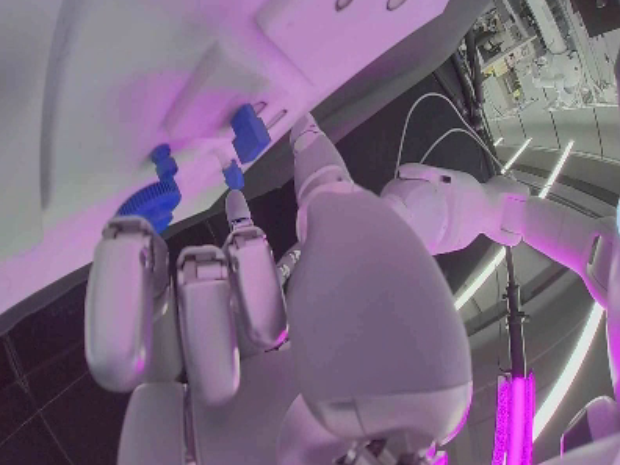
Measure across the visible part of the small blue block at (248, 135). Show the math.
Real span ≈ 2.1 cm
Edges: (233, 140), (266, 130)
Span in the image = sqrt((266 - 233)^2 + (140 - 130)^2) = 34 px
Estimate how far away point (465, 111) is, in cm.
47.1
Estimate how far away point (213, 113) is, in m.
0.11
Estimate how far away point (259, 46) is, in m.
0.09
